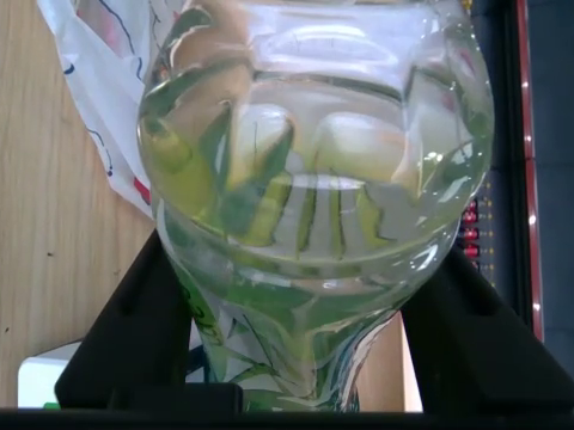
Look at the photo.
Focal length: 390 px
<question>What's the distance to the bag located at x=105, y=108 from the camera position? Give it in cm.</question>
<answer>Roughly 18.7 cm.</answer>
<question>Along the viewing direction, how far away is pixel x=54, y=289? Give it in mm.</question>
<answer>I'd estimate 181 mm.</answer>
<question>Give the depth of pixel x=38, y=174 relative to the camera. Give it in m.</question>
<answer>Maybe 0.176 m.</answer>
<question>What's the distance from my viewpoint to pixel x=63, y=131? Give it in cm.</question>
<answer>19.1 cm or so.</answer>
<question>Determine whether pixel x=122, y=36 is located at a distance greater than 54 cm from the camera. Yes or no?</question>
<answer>no</answer>
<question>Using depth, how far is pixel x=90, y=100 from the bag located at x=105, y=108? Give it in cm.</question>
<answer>They're about 0.8 cm apart.</answer>
